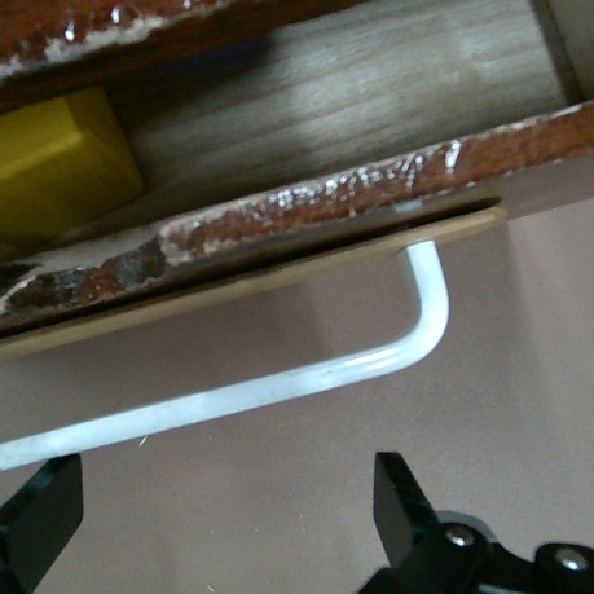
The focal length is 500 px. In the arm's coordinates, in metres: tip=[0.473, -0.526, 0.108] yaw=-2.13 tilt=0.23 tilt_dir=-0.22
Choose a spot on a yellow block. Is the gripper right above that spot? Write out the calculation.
Yellow block: pixel (16, 167)
Where the gripper would land: (257, 427)
Error right in the image ≈ -0.039 m
Error up in the image ≈ 0.083 m
Image right, in the arm's axes = (cos(yaw), sin(yaw)) = (cos(-2.13), sin(-2.13)) = (-0.531, -0.848)
Image up, in the arm's axes = (-sin(yaw), cos(yaw)) = (0.848, -0.531)
Move = error right × image right + error up × image up = -0.039 × (-0.531, -0.848) + 0.083 × (0.848, -0.531) = (0.091, -0.011) m
Goal = tip + move = (0.473, -0.526) + (0.091, -0.011) = (0.564, -0.537) m
Distance to move = √(0.091² + (-0.011)²) = 0.092 m
Lined up (within 0.02 m)? 0.092 ≥ 0.02, so no
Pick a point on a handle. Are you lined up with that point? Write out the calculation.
Handle: pixel (228, 394)
Where the gripper would land: (257, 427)
Error right in the image ≈ 0.005 m, ignoring height (the point only appears left of the landing spot because of the viewpoint)
Error up in the image ≈ 0.029 m
Image right, in the arm's axes = (cos(yaw), sin(yaw)) = (cos(-2.13), sin(-2.13)) = (-0.531, -0.848)
Image up, in the arm's axes = (-sin(yaw), cos(yaw)) = (0.848, -0.531)
Move = error right × image right + error up × image up = 0.005 × (-0.531, -0.848) + 0.029 × (0.848, -0.531) = (0.022, -0.020) m
Goal = tip + move = (0.473, -0.526) + (0.022, -0.020) = (0.495, -0.546) m
Distance to move = √(0.022² + (-0.020)²) = 0.030 m
Lined up (within 0.02 m)? 0.030 ≥ 0.02, so no
